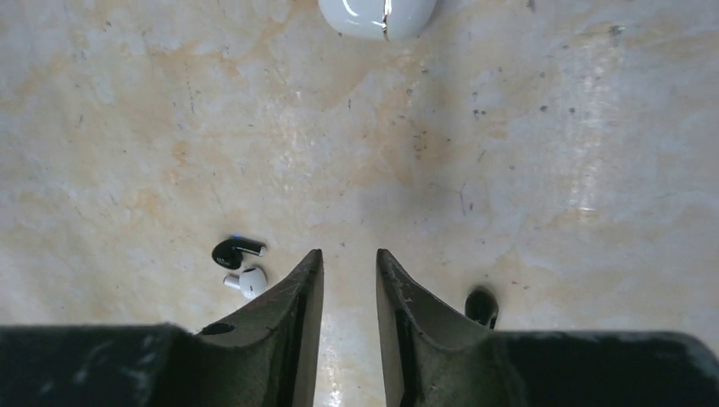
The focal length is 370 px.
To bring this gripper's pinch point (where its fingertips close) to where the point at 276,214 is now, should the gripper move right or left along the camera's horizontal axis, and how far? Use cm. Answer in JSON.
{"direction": "left", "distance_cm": 4.1}

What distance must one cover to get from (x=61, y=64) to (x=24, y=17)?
2.9cm

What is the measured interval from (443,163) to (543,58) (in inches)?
2.15

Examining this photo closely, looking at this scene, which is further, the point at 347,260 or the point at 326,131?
the point at 347,260

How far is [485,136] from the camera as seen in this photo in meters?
0.152

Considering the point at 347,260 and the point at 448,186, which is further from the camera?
the point at 347,260

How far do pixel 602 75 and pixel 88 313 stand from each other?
379mm

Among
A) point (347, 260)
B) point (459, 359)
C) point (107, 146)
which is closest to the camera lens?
point (459, 359)

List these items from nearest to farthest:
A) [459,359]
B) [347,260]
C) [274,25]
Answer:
[459,359] < [274,25] < [347,260]

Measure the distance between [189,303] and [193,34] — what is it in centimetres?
17.3

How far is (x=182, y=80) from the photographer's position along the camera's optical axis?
0.610 ft

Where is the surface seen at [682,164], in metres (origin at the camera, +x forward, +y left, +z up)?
(0.134, -0.119, 0.015)

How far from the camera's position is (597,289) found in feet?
0.530

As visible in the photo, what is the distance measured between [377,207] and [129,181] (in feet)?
0.523

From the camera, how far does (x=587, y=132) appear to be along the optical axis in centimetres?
14.0

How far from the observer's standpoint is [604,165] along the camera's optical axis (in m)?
0.142

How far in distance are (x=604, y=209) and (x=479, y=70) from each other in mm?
76

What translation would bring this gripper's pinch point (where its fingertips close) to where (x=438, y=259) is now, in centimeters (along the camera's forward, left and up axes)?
(3.1, -4.3, -0.6)

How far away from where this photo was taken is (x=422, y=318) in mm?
80

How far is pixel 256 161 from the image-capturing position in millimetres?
191

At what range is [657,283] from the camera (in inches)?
6.01

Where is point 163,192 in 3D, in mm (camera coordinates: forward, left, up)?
(220, 119, 8)

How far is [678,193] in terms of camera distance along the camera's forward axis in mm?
138

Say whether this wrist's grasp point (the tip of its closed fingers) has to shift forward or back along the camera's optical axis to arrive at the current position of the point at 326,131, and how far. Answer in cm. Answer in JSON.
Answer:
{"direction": "forward", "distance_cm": 2.3}

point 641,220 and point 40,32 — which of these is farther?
point 40,32

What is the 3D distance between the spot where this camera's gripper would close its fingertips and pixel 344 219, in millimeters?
42

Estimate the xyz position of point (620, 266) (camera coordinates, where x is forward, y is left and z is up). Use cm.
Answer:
(15.5, -11.1, -2.6)
